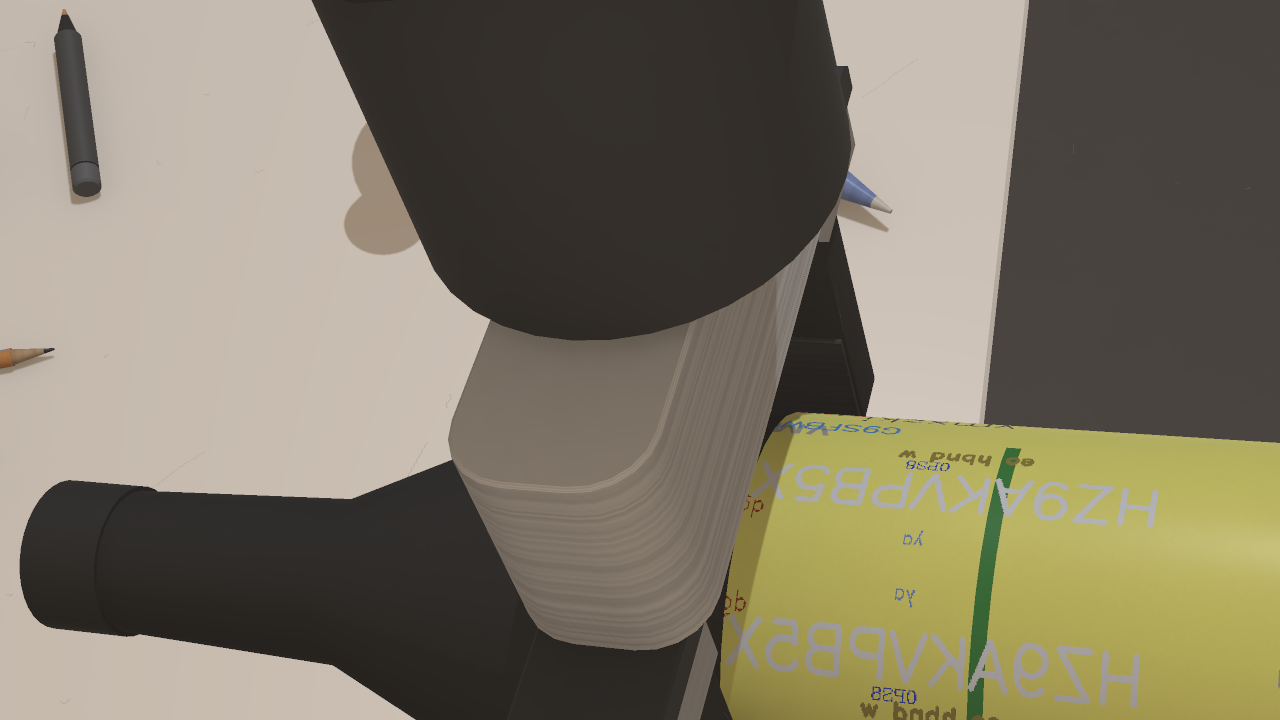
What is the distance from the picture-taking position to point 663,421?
26.4 cm

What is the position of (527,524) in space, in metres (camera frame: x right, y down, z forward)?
(-0.014, 0.021, 0.269)

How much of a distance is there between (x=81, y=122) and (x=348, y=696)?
30.0cm

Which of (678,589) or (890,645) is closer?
(678,589)

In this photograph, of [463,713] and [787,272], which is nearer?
[787,272]

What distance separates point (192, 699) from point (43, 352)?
0.171 meters

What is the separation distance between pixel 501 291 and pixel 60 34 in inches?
28.79

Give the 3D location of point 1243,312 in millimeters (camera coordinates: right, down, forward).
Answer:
(485, -38, 1696)

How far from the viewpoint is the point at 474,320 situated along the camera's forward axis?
869mm

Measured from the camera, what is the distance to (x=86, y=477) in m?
0.828

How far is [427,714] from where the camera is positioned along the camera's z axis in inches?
14.86

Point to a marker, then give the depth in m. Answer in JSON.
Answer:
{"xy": [77, 109], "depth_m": 0.920}

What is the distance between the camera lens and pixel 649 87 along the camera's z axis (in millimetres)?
241

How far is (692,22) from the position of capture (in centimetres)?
23.8

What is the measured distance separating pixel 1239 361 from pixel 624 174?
1.498 m

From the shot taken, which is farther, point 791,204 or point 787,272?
point 787,272

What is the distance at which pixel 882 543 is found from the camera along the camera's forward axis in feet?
1.103

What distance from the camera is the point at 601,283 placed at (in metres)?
0.263
